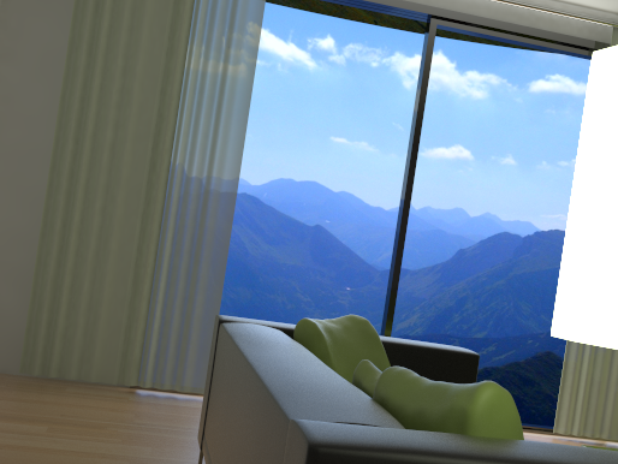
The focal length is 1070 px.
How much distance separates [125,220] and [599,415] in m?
3.08

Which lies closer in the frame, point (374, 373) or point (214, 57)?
point (374, 373)

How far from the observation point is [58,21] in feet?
20.1

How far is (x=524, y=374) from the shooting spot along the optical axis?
40.7 ft

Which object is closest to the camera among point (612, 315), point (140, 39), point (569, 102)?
point (612, 315)

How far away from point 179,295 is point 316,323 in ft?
8.22

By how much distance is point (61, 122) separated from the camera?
19.8 feet

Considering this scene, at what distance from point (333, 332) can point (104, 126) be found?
2716mm

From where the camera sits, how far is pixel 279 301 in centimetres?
1253

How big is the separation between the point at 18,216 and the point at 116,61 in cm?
101

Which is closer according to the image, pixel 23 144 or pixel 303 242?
pixel 23 144

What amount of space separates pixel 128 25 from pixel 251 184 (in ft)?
21.1

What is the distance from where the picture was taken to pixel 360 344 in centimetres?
383

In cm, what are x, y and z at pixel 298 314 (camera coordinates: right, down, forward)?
(-11, 97, 1257)

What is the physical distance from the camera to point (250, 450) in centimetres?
240

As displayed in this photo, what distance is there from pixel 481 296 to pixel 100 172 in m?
7.37

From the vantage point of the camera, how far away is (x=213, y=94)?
613 centimetres

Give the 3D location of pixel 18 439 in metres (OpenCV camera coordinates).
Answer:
(-1.16, 0.83, 4.39)

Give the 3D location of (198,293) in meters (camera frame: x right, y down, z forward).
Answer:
(-0.61, 0.35, 6.08)

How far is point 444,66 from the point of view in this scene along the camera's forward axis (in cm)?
1271

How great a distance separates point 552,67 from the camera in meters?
12.5

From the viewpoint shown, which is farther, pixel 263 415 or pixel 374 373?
pixel 374 373

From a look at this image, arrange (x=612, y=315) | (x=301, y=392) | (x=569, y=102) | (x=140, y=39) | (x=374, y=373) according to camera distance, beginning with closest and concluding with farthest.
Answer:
(x=612, y=315) → (x=301, y=392) → (x=374, y=373) → (x=140, y=39) → (x=569, y=102)
